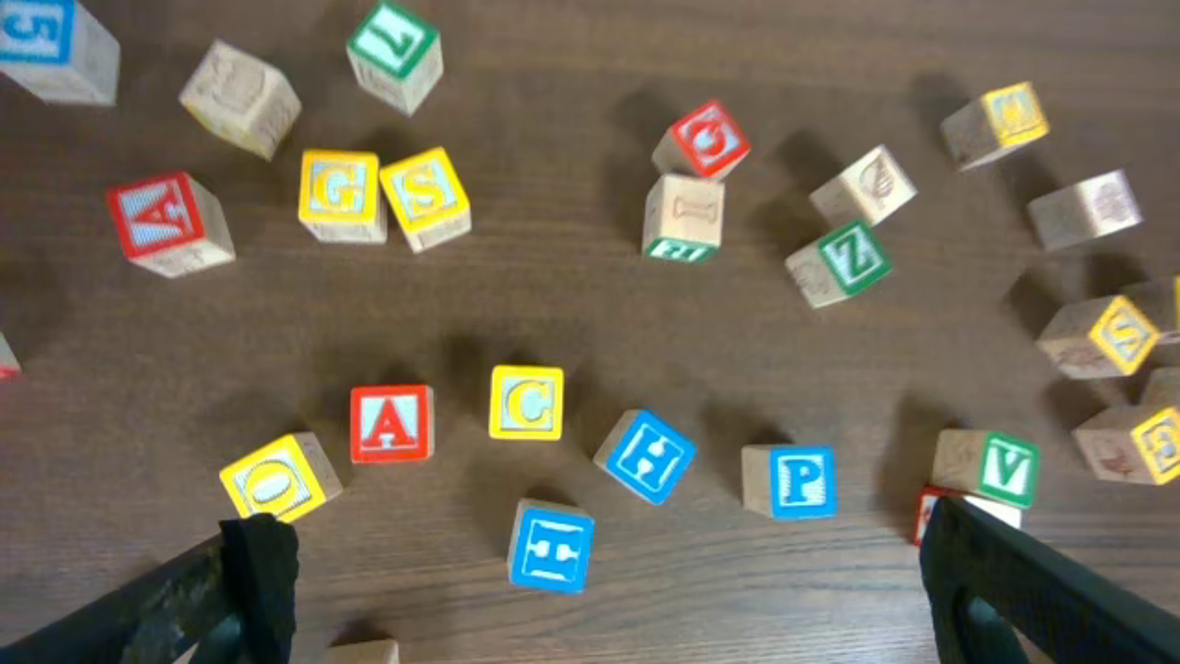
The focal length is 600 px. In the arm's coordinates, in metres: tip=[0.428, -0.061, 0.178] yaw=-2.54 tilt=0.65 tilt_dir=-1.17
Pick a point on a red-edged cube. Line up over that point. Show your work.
Red-edged cube: pixel (391, 406)
Going straight down, the gripper lands at: (526, 476)
Offset right in the picture ≈ -0.056 m
Offset up in the picture ≈ 0.029 m
Picture right, in the arm's axes = (cos(yaw), sin(yaw)) = (cos(-2.54), sin(-2.54)) = (-0.824, -0.566)
Picture up, in the arm's axes = (-sin(yaw), cos(yaw)) = (0.566, -0.824)
Move = offset right × picture right + offset up × picture up = -0.056 × (-0.824, -0.566) + 0.029 × (0.566, -0.824) = (0.063, 0.008) m
Target = tip + move = (0.428, -0.061) + (0.063, 0.008) = (0.491, -0.053) m
Length of the move = √(0.063² + 0.008²) = 0.064 m
Lined up to begin with (within 0.02 m)? 0.064 ≥ 0.02, so no
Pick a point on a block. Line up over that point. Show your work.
Block: pixel (166, 211)
Going straight down, the gripper lands at: (526, 476)
Offset right in the picture ≈ -0.150 m
Offset up in the picture ≈ 0.105 m
Picture right, in the arm's axes = (cos(yaw), sin(yaw)) = (cos(-2.54), sin(-2.54)) = (-0.824, -0.566)
Picture up, in the arm's axes = (-sin(yaw), cos(yaw)) = (0.566, -0.824)
Move = offset right × picture right + offset up × picture up = -0.150 × (-0.824, -0.566) + 0.105 × (0.566, -0.824) = (0.183, -0.002) m
Target = tip + move = (0.428, -0.061) + (0.183, -0.002) = (0.611, -0.063) m
Length of the move = √(0.183² + (-0.002)²) = 0.183 m
Lined up to begin with (within 0.02 m)? 0.183 ≥ 0.02, so no
